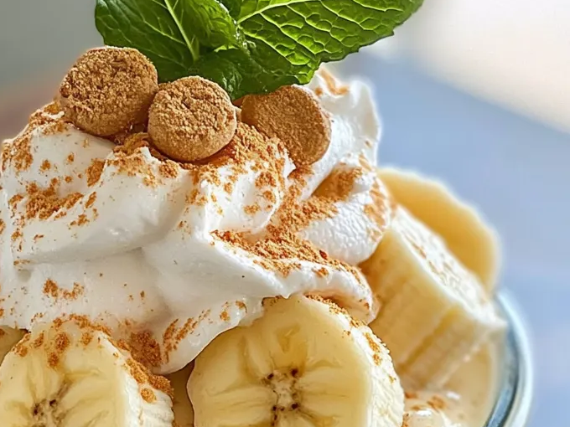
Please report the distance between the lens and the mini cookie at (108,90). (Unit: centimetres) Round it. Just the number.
25
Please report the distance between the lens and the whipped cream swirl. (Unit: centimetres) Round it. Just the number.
24
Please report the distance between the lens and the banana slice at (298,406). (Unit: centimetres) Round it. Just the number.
24
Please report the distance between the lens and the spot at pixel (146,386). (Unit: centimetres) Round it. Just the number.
24
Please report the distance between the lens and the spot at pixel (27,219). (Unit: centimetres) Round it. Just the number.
25
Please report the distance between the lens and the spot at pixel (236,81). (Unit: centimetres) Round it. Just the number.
26
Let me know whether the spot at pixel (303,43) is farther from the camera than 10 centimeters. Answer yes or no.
Yes.
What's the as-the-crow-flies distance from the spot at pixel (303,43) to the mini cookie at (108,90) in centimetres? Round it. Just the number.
3
